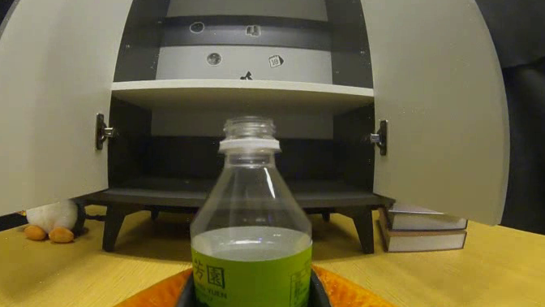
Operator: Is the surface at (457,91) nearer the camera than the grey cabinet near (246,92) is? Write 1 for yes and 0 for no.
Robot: 1
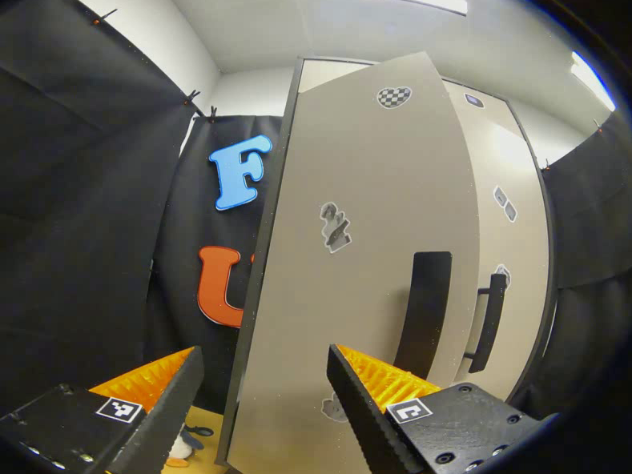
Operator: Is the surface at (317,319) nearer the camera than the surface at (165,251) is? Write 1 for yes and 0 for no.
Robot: 1
